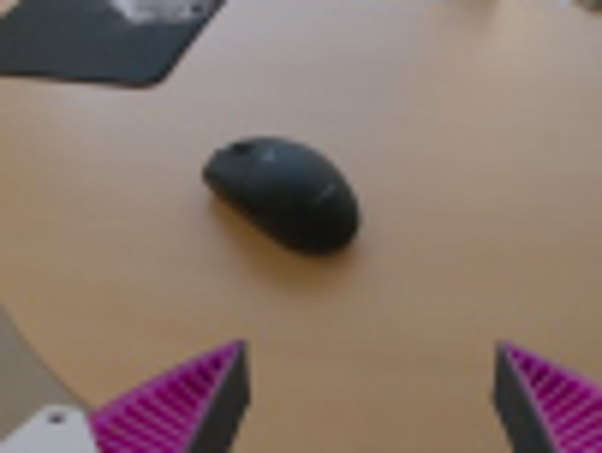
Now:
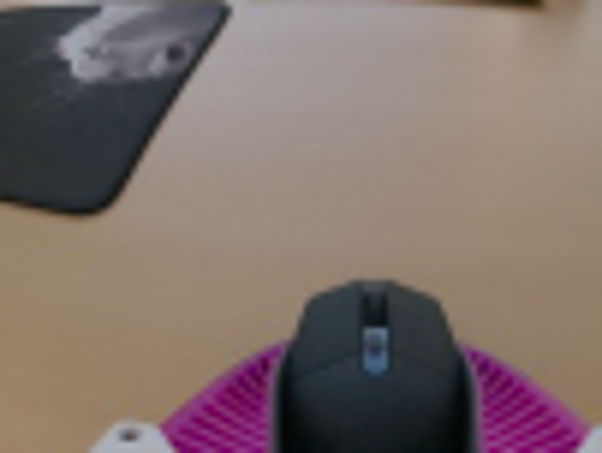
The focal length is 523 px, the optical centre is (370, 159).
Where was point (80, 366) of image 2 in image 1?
[141, 151]
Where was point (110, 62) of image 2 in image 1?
[152, 12]
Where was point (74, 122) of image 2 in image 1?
[131, 42]
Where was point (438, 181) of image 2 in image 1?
[358, 77]
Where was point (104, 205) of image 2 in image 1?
[156, 81]
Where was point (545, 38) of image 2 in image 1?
[450, 11]
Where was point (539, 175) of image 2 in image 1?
[423, 78]
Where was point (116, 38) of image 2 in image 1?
out of view
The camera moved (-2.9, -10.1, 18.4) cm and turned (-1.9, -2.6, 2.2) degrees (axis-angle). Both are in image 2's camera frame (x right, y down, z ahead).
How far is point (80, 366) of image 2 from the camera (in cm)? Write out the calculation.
In image 1: (141, 151)
Lens distortion: too large to triangulate
Depth ≈ 18.7 cm
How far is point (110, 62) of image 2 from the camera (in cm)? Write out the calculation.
In image 1: (152, 12)
Lens distortion: too large to triangulate
Depth ≈ 36.0 cm
